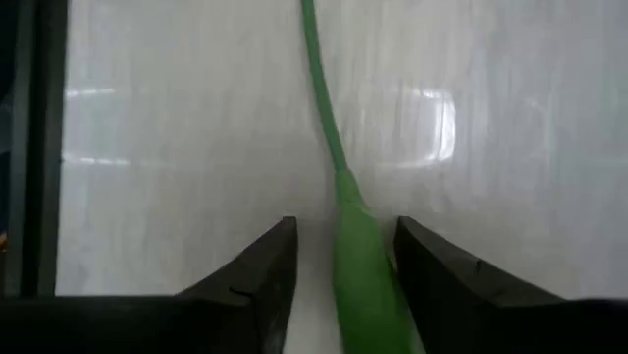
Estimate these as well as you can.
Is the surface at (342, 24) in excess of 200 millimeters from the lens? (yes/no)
No
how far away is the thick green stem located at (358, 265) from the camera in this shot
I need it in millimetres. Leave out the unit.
100
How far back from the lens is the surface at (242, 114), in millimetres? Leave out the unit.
101
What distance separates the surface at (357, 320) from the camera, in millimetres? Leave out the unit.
98
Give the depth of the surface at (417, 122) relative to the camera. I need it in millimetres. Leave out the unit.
100
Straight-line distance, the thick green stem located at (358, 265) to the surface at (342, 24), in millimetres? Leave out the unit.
76
